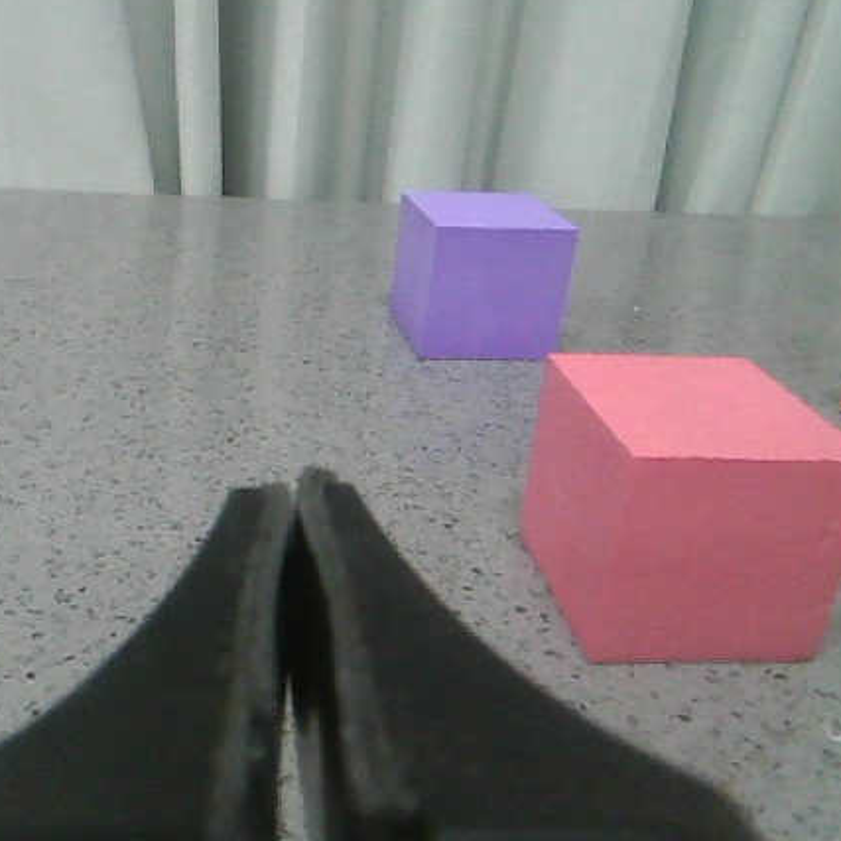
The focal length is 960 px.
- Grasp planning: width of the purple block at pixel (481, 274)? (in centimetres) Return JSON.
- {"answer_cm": 7.8}
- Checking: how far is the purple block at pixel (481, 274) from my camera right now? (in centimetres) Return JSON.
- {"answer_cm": 40.0}
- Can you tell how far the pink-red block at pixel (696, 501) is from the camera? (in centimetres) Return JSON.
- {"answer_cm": 22.5}
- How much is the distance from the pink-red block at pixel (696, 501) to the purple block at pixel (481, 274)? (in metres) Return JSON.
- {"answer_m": 0.186}
